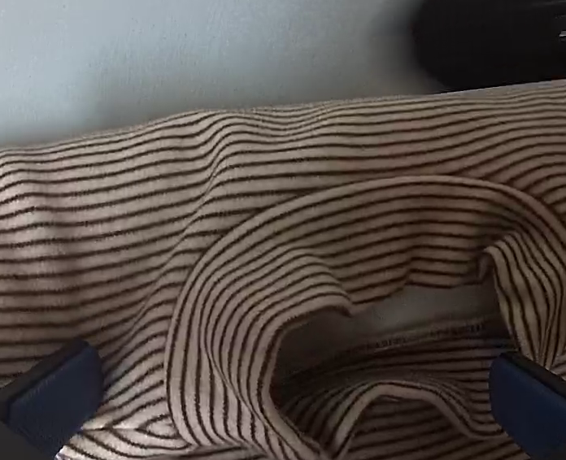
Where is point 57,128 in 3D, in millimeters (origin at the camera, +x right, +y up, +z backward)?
(-123, 55, -312)

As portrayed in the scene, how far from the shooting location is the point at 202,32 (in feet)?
0.98

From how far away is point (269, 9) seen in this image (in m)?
0.30

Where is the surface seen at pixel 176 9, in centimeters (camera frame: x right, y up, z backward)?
(-5.3, 10.9, -28.3)

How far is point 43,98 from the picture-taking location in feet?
0.96

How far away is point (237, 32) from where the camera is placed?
305 millimetres

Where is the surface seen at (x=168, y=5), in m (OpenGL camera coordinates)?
(-0.057, 0.110, -0.280)

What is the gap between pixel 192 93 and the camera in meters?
0.33

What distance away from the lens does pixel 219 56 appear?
313mm

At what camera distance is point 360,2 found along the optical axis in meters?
0.31

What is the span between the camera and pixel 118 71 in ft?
0.98

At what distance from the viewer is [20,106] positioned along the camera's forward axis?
0.959 ft
